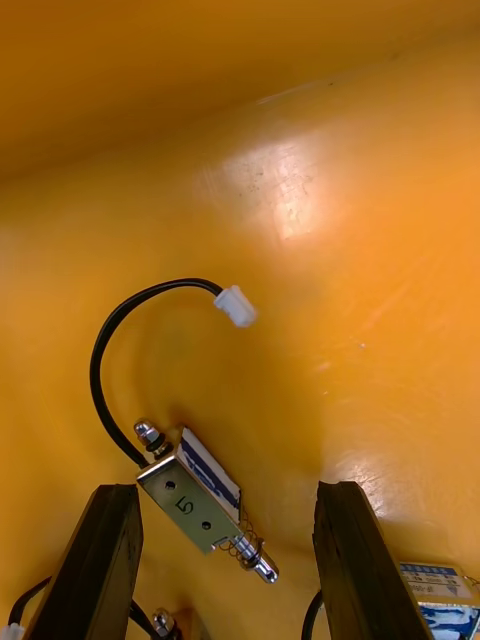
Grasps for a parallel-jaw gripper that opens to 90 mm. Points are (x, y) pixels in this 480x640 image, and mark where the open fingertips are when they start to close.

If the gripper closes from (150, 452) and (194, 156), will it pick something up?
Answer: No

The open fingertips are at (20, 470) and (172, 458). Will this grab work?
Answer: No

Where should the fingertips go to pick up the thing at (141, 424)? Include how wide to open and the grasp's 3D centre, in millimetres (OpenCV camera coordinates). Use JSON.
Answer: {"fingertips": [[181, 546], [207, 247]], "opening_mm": 88, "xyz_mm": [-10, 27, 106]}

